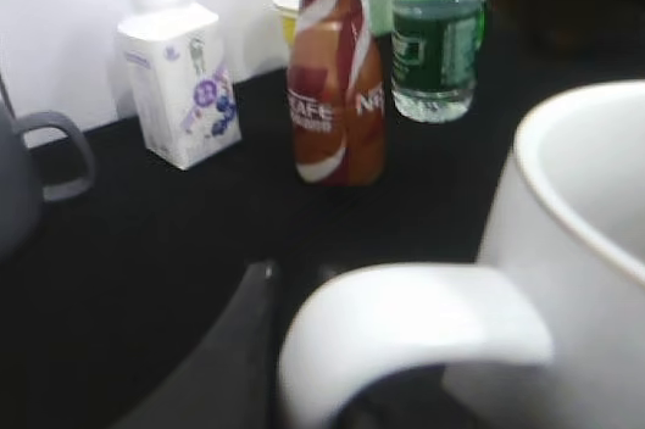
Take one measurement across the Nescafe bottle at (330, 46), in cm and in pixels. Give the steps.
Real size ≈ 4.7 cm
Opposite edges: (293, 46), (376, 46)
Size in pixels = 376 − 293 = 83 px
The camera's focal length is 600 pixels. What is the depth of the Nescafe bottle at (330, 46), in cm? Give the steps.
Depth = focal length × real size / size in pixels = 600 × 4.7 / 83 = 34.0 cm
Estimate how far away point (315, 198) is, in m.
0.361
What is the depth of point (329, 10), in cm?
32.8
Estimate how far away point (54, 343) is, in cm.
28.1
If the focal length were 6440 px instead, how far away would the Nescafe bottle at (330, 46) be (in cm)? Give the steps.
Depth = focal length × real size / size in pixels = 6440 × 4.7 / 83 = 364.7 cm
